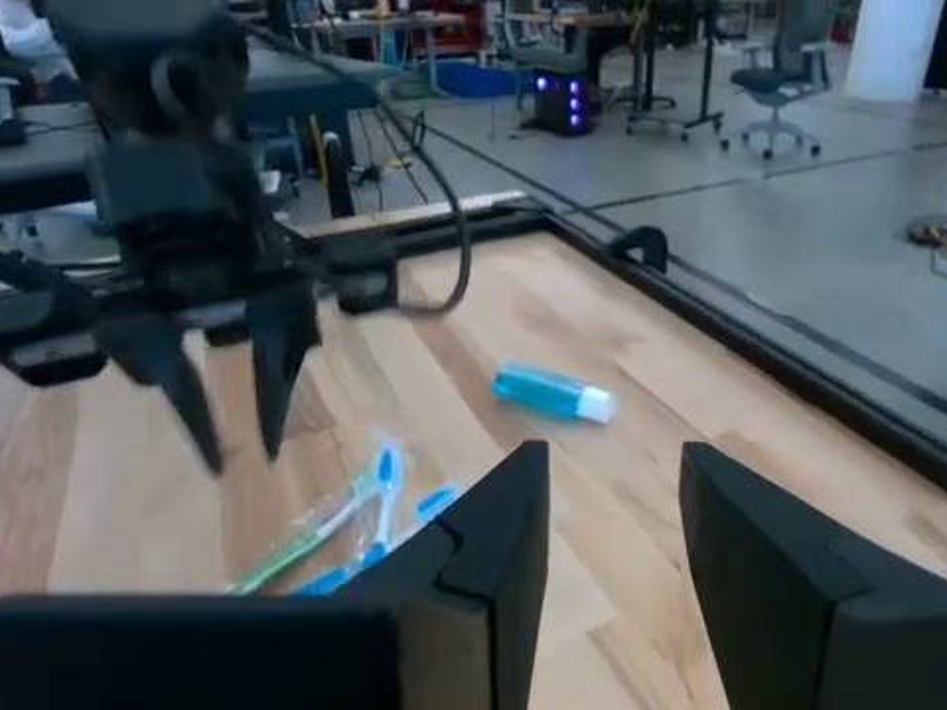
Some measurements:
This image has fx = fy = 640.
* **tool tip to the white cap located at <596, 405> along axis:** 31.9 cm
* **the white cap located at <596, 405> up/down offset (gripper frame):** 13.5 cm down
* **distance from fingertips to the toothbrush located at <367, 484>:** 32.0 cm
